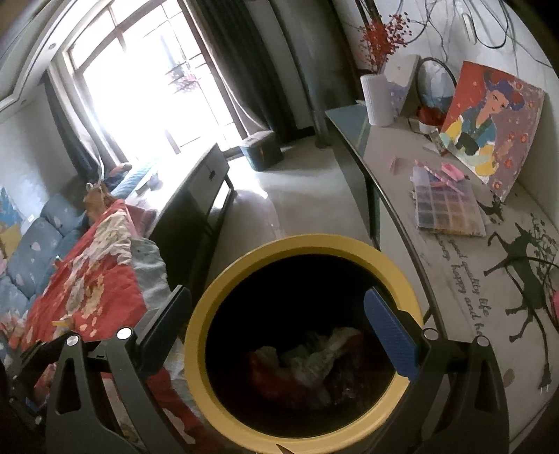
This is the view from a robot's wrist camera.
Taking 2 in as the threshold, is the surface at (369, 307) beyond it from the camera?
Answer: Yes.
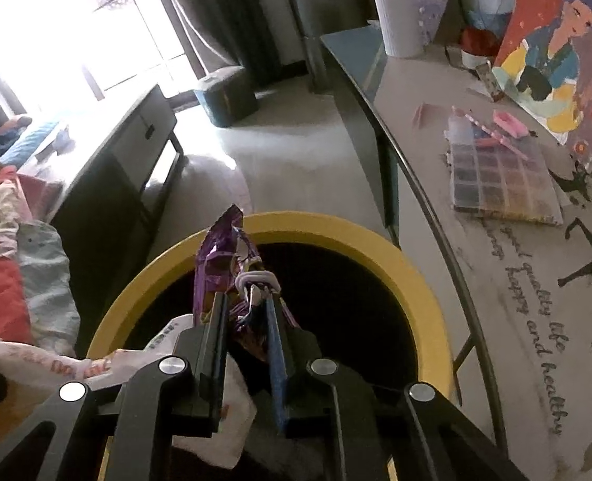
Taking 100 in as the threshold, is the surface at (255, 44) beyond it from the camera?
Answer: No.
